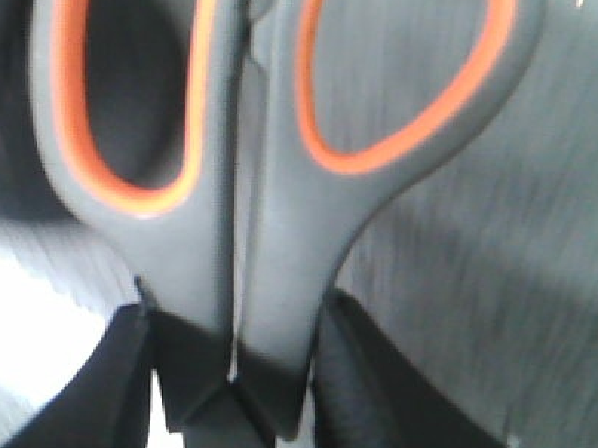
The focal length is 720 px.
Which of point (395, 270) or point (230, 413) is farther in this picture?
point (395, 270)

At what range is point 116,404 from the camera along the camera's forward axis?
0.084 metres

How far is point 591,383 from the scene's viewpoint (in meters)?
0.205

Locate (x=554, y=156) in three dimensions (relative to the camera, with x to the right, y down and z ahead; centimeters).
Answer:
(7.1, -1.9, 21.1)

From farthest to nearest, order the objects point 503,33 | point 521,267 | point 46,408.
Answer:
1. point 521,267
2. point 503,33
3. point 46,408

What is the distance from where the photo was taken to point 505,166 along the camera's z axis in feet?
0.692

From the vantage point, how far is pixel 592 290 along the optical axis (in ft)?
0.678

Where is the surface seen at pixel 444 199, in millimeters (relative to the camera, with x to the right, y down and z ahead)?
(41, -7, 211)

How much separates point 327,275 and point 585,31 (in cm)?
14.5

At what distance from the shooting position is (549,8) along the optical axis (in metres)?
0.215

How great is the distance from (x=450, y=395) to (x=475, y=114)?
117 millimetres

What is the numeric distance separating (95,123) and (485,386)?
0.128 metres

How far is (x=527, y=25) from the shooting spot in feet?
0.341

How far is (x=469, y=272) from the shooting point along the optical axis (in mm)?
209

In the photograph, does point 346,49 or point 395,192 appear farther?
point 346,49

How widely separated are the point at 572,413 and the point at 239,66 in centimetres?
14.8

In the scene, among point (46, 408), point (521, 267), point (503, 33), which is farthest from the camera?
point (521, 267)

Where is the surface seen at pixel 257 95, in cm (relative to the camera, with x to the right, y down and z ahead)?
(-0.6, -1.9, 10.7)

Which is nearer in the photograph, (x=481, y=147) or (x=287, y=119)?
(x=287, y=119)

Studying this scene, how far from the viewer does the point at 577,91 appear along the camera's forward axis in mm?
212

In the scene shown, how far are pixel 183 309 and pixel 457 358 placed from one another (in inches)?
4.67

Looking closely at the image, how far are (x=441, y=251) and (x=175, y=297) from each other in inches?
4.65

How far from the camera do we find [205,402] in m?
0.111
